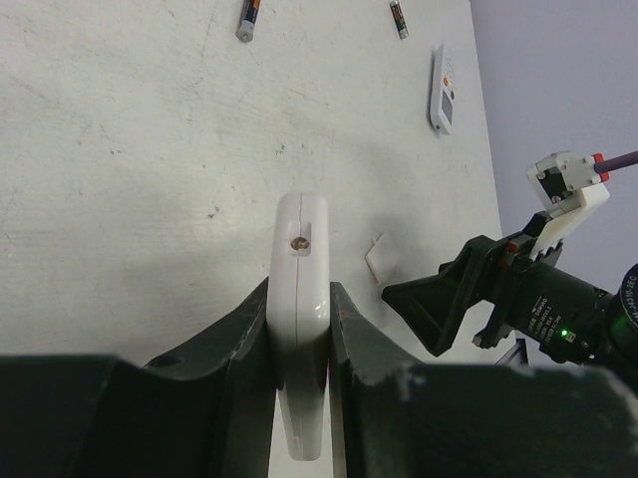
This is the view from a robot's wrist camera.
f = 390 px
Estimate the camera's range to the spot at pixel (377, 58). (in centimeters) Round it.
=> about 42 centimeters
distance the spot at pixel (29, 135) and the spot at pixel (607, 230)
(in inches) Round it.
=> about 32 inches
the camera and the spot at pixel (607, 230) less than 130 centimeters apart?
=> yep
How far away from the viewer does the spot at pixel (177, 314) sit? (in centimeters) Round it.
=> about 20 centimeters
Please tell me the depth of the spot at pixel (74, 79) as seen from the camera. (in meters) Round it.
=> about 0.17 meters
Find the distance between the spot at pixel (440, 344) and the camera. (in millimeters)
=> about 303 millimeters
